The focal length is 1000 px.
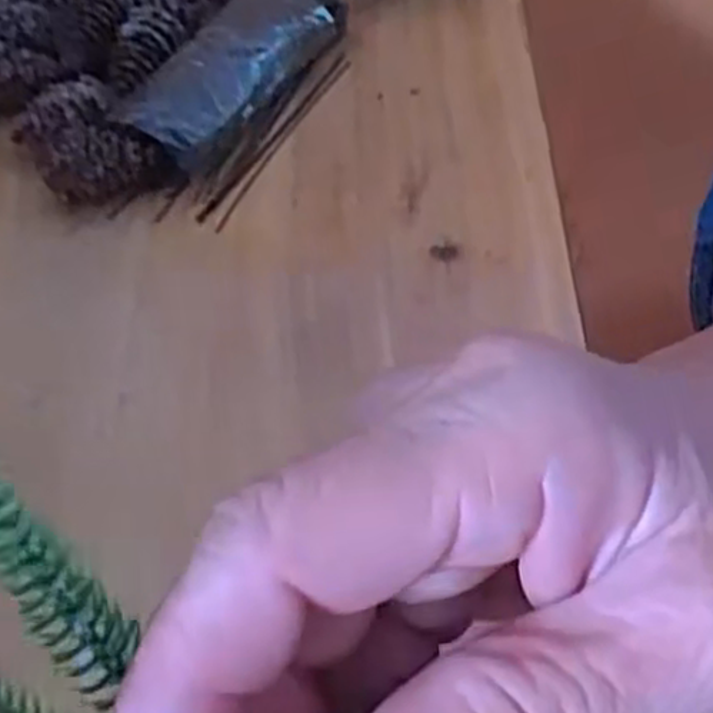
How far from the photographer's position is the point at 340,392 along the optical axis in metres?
0.289

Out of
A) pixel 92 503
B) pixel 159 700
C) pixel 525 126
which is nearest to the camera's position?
pixel 159 700

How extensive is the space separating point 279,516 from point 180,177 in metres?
0.237

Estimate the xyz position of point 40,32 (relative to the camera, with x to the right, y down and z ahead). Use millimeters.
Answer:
(-114, -118, 376)

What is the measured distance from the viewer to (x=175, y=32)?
377 mm

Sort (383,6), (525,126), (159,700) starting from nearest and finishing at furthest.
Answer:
(159,700) < (525,126) < (383,6)

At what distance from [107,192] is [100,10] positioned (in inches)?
3.31

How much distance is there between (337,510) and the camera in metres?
0.127

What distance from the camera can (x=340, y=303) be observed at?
30.9 cm

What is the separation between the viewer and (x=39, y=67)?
1.211 feet

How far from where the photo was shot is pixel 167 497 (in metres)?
0.274

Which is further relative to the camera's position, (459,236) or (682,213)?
(682,213)

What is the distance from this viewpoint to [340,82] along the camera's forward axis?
1.249ft

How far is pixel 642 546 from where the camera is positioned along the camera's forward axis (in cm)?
14.1

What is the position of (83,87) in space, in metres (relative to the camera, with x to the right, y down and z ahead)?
(-0.092, -0.091, 0.350)

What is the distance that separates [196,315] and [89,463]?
5.7cm

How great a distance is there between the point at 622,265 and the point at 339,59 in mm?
363

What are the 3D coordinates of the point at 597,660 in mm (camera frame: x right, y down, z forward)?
(33, 41, 132)

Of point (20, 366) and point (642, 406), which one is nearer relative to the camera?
point (642, 406)

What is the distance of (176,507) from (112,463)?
23 millimetres

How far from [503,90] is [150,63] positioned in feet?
0.424

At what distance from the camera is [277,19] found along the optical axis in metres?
0.371

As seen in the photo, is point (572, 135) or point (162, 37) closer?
point (162, 37)
